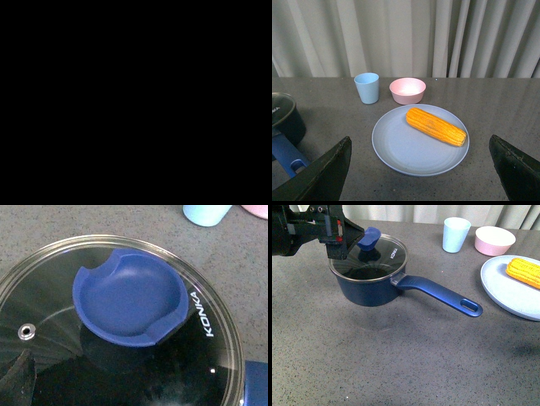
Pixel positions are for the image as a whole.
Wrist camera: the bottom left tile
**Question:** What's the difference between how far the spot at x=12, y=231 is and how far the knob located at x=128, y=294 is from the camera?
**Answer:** 7 inches

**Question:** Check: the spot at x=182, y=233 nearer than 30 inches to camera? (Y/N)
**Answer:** Y

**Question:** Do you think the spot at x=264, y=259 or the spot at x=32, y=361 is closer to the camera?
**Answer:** the spot at x=32, y=361

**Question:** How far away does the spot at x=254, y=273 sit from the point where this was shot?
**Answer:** 15 inches

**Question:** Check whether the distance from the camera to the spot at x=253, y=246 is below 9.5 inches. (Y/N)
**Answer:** N

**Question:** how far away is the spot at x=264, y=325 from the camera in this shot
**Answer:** 13 inches

